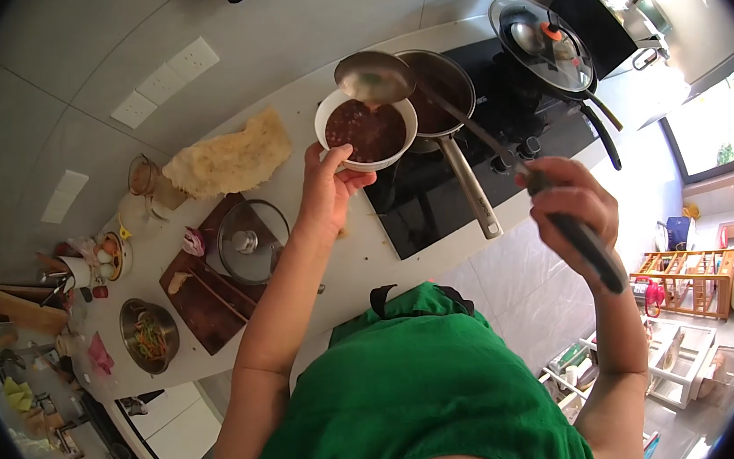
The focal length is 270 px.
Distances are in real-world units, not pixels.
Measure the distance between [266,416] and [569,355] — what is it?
1.87 meters

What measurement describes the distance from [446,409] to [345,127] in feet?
1.21

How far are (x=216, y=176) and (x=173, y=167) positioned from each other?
0.13 metres

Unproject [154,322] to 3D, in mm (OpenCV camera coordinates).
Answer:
(-586, 264, 554)

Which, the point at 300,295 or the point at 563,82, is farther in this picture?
the point at 563,82

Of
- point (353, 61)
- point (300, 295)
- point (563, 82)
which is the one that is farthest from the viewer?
point (563, 82)

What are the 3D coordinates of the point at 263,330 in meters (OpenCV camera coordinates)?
(-0.123, 0.121, 0.294)

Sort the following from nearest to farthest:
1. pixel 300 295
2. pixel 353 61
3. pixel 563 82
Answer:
pixel 353 61 → pixel 300 295 → pixel 563 82

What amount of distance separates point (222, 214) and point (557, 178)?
64.7 centimetres

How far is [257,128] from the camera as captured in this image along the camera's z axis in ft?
1.95

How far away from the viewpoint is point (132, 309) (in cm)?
53.7

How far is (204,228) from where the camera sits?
0.58 meters

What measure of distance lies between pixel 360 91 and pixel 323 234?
0.18m

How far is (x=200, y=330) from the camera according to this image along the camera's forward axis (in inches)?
22.57

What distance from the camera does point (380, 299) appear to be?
1.405ft

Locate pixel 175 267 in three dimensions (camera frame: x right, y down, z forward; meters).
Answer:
(-0.497, 0.102, 0.577)

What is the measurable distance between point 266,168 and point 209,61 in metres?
0.27

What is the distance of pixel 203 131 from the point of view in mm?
604

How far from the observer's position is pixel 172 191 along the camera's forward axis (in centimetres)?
58.6

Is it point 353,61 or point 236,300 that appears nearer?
point 353,61

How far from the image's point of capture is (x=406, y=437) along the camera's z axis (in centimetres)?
16.2

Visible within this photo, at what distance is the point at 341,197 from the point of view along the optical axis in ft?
1.25
